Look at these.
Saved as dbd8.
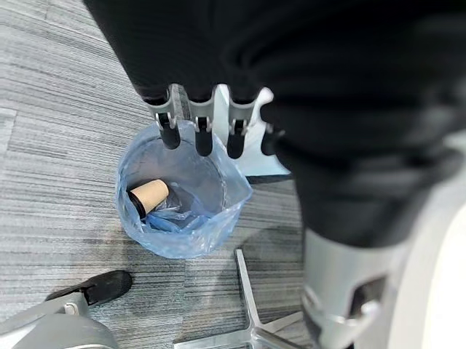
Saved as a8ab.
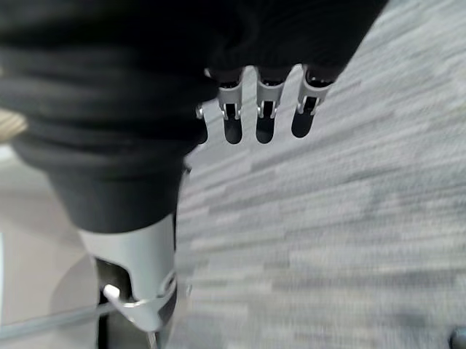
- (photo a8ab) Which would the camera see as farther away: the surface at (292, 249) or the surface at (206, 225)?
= surface at (206, 225)
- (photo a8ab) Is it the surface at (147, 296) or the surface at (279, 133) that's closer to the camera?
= surface at (147, 296)
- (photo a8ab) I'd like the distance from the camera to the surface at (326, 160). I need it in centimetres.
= 62.3
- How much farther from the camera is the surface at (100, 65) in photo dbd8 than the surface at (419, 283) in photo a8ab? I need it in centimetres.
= 16.3
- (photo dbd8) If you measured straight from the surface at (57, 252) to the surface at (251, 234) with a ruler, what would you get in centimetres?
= 50.5
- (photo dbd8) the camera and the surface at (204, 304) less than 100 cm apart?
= yes
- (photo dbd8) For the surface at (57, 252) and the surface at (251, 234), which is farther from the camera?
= surface at (251, 234)
